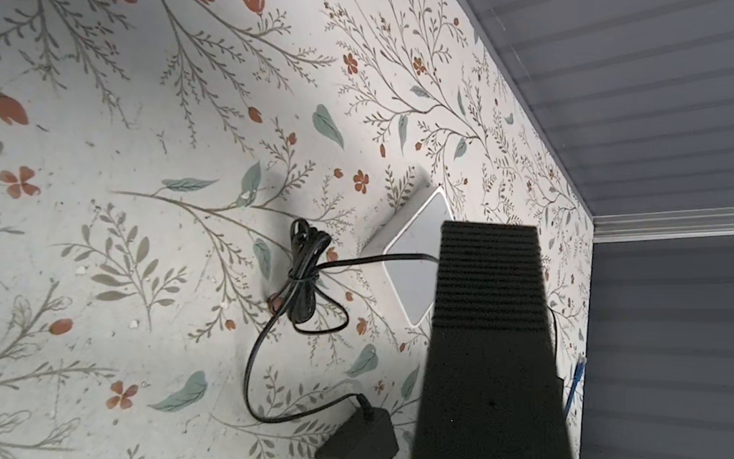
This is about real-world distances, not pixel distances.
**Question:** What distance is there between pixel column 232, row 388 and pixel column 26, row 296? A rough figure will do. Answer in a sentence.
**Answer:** Taking depth into account, pixel column 232, row 388 and pixel column 26, row 296 are 4 inches apart.

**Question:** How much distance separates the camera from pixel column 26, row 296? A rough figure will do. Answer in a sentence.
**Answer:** The range from the camera to pixel column 26, row 296 is 9 inches.

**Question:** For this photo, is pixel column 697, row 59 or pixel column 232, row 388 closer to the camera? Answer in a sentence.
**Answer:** Looking at pixel column 697, row 59 and pixel column 232, row 388, what sits nearer the lens is pixel column 232, row 388.

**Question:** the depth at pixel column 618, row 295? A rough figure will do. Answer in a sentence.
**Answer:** Pixel column 618, row 295 lies at roughly 34 inches from the camera.

